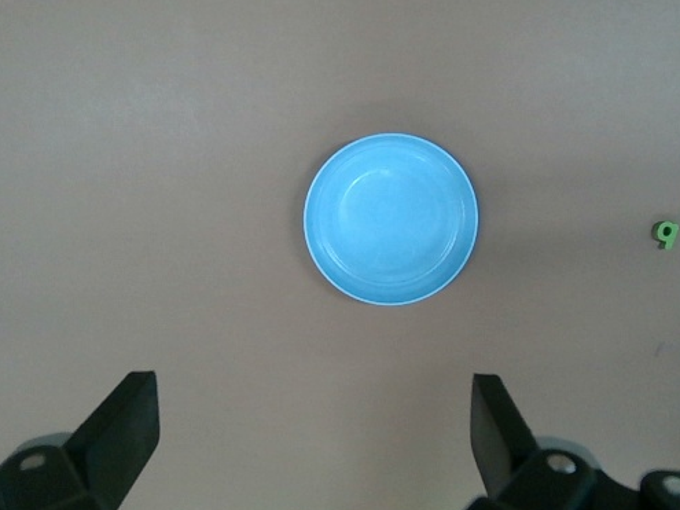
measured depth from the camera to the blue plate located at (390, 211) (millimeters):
629
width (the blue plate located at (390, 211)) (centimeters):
19.9
